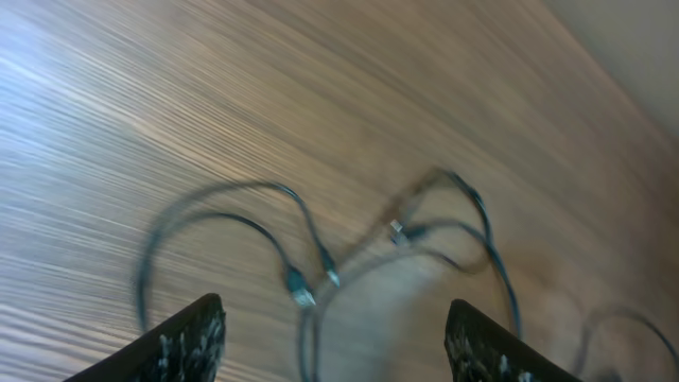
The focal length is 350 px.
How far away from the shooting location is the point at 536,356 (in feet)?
0.208

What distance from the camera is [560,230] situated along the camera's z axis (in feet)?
1.433

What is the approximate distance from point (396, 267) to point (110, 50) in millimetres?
283

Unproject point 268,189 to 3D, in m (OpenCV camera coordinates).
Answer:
(-0.057, -0.002, 0.274)

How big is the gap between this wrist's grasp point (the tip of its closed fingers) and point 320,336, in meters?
0.211

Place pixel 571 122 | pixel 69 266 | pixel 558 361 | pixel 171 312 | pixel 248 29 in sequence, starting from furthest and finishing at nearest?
1. pixel 571 122
2. pixel 558 361
3. pixel 248 29
4. pixel 171 312
5. pixel 69 266

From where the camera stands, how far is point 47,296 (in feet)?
0.687

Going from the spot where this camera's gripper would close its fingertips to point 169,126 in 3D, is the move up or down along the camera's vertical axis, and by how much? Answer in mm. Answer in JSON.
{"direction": "up", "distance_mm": 80}

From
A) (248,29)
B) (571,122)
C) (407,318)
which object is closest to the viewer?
(248,29)

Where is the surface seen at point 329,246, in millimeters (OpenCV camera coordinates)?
(-9, 47, 295)

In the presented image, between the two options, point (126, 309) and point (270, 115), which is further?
point (270, 115)

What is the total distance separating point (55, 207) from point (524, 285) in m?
0.449

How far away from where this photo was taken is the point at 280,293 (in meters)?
0.274

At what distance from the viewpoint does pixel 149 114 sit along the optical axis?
0.240 meters

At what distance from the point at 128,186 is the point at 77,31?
0.106m

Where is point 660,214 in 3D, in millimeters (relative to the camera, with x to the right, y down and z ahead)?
(523, 38, 557)

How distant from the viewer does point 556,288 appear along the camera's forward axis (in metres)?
0.427

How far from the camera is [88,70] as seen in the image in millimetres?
225

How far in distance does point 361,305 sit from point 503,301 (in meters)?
0.184

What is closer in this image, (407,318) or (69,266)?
(69,266)

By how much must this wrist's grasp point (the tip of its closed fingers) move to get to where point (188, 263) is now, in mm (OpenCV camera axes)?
(-108, 18, 150)

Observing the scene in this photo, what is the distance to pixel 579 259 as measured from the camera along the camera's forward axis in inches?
17.79

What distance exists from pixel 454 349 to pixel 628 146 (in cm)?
61.0

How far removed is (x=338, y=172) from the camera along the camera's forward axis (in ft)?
0.992

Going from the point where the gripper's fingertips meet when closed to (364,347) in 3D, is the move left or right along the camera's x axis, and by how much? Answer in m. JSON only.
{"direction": "right", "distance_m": 0.022}

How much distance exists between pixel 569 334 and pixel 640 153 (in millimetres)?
322

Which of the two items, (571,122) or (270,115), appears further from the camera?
(571,122)
